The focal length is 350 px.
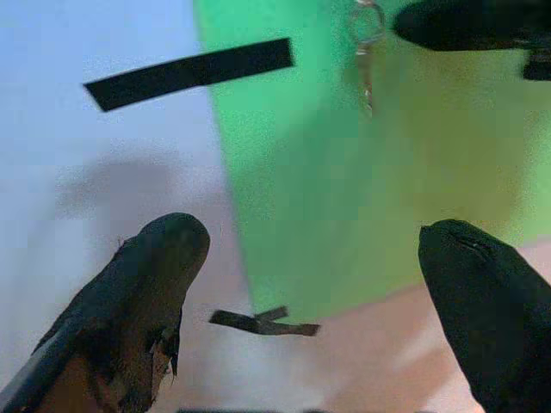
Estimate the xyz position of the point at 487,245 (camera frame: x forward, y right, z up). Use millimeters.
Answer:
(75, 45, -9)

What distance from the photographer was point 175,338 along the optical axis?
0.269 feet

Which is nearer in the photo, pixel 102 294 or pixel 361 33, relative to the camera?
pixel 102 294

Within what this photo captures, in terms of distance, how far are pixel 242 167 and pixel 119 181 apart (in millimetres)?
79

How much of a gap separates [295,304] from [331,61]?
221mm

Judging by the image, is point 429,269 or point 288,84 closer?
point 429,269

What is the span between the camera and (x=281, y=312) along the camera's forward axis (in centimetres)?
33.8

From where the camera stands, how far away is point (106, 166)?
210mm

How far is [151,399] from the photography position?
72 mm

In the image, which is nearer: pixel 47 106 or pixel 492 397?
pixel 492 397

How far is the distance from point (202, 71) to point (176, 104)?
2.5 cm

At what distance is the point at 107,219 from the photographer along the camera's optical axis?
0.228 m

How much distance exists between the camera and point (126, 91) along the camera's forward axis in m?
0.192

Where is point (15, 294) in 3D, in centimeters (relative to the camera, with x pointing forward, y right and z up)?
(23.4, -17.6, -5.9)

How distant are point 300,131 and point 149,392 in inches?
7.83

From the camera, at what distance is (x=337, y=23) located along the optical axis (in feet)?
0.690

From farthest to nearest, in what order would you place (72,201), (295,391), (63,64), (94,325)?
(295,391), (72,201), (63,64), (94,325)

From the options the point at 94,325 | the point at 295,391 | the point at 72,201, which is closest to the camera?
the point at 94,325

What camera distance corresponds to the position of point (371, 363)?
46.3 centimetres

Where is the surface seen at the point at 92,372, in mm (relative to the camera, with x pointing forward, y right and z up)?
(56, -30, -27)

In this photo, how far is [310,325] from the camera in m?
0.366

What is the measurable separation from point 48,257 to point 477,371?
246mm
